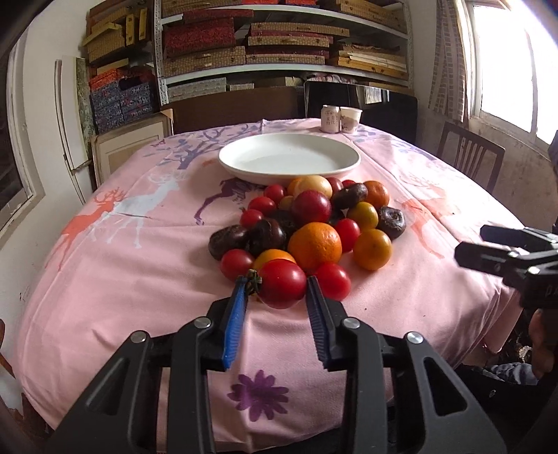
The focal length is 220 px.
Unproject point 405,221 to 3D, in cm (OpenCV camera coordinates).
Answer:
(16.7, -1.1, 24.0)

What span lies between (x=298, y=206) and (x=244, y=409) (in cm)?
16.5

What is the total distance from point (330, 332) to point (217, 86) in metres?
1.502

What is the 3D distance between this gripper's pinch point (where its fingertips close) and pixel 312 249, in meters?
0.047

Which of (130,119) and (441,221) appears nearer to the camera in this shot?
(441,221)

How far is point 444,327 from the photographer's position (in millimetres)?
113

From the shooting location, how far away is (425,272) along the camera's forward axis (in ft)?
0.539

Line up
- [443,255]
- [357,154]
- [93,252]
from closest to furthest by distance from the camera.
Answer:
1. [443,255]
2. [93,252]
3. [357,154]

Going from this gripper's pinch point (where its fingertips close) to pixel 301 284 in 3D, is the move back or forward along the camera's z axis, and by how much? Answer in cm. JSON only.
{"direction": "back", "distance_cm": 1.8}

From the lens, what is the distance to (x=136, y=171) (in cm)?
42.1

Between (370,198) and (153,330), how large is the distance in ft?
0.858

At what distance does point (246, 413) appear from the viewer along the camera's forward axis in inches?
3.43

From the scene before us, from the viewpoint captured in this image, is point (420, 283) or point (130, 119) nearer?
point (420, 283)

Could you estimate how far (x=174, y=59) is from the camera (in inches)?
35.90

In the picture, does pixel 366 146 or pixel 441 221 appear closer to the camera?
pixel 441 221

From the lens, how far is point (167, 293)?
0.166 metres

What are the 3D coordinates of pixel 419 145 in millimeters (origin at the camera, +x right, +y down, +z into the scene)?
(1202, -711, 1400)

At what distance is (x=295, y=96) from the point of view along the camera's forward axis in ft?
3.962

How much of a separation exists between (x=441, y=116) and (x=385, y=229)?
166.3cm

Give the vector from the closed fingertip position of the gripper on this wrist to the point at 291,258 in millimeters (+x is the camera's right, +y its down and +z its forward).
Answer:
(11, -14, 29)

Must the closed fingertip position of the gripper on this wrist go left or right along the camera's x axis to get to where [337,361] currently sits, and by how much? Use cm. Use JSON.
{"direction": "right", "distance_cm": 2.1}

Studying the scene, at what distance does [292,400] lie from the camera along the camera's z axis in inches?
3.67

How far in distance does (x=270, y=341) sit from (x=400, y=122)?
1.757 m

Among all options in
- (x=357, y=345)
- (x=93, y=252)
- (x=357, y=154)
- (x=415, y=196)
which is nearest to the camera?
(x=357, y=345)

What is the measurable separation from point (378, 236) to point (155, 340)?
0.584ft

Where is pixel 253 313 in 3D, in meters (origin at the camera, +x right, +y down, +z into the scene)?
(-0.017, 0.061, 0.149)

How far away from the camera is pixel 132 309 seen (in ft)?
0.488
